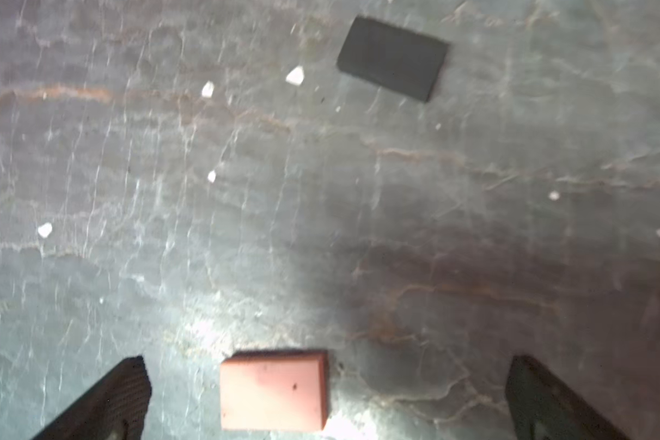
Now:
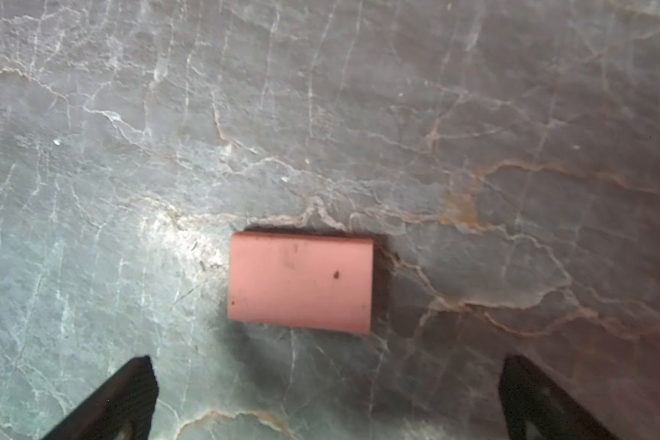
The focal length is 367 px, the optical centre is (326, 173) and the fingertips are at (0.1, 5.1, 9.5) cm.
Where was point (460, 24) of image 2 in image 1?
[366, 192]
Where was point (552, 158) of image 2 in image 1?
[441, 281]
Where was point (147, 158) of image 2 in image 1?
[163, 307]
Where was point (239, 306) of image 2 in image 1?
[228, 417]
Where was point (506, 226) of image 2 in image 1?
[416, 335]
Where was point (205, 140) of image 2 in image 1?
[202, 290]
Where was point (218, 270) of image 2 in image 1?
[215, 388]
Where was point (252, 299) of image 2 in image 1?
[237, 410]
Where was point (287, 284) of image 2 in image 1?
[261, 397]
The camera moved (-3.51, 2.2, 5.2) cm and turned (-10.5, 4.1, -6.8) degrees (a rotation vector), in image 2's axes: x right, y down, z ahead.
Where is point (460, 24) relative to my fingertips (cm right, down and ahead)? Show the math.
In image 1: (366, 192)
Lens distortion: small
With the camera's turn undone = (366, 192) rotated by (10.5, -4.1, 6.8) degrees = (341, 128)
Parallax in x = 341 - 460 = -119 px
Pixels from centre = 341 - 326 = 15 px
Depth = (focal length * move right - pixels from centre * move ahead) / parallax = (367 * (-3.51) - 15 * 5.2) / (-119) = (-1288.17 - 78) / (-119) = -1366.17 / (-119) = 11.5 cm
Right of the camera: about 4.2 cm
Down from the camera: about -4.4 cm
Offset = (right, down, depth) - fingertips = (4.2, -4.4, 11.5) - (0.1, 5.1, 9.5) = (4.1, -9.5, 2.0) cm
Between the fingers? no
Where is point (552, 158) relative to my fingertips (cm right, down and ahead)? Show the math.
In image 1: (441, 281)
Lens distortion: small
With the camera's turn undone = (441, 281) rotated by (10.5, -4.1, 6.8) degrees = (400, 220)
Parallax in x = 400 - 552 = -152 px
Pixels from centre = 400 - 326 = 74 px
Depth = (focal length * move right - pixels from centre * move ahead) / parallax = (367 * (-3.51) - 74 * 5.2) / (-152) = (-1288.17 - 384.8) / (-152) = -1672.97 / (-152) = 11.0 cm
Right of the camera = (x - centre x) * depth / focal length = (552 - 326) * 11.0 / 367 = 6.8 cm
Down from the camera = (y - centre y) * depth / focal length = (158 - 173) * 11.0 / 367 = -0.4 cm
Offset = (right, down, depth) - fingertips = (6.8, -0.4, 11.0) - (0.1, 5.1, 9.5) = (6.7, -5.5, 1.5) cm
Between the fingers? no
